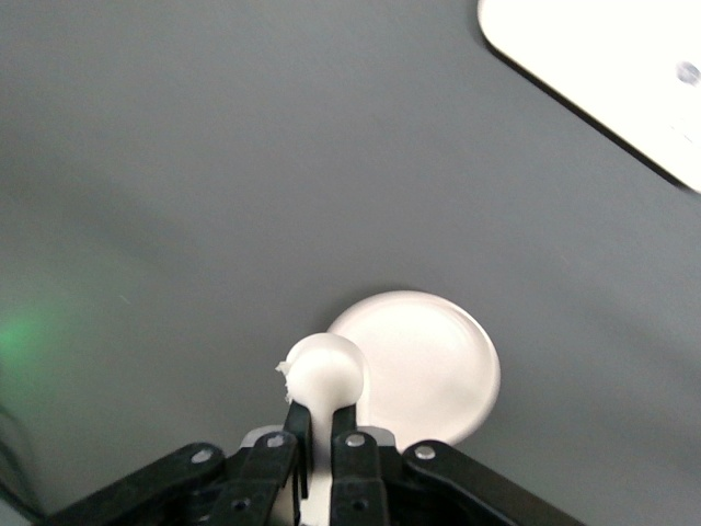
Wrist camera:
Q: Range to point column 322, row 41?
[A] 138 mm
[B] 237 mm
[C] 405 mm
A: C
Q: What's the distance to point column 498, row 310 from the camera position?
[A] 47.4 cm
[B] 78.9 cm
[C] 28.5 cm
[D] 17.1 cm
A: A
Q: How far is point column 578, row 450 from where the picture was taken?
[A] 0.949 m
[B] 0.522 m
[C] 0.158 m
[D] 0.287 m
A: B
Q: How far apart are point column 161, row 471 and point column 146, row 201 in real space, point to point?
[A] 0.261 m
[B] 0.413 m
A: B
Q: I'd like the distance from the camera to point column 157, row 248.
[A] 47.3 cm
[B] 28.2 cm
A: A
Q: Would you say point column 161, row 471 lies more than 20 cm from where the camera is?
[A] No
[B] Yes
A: A
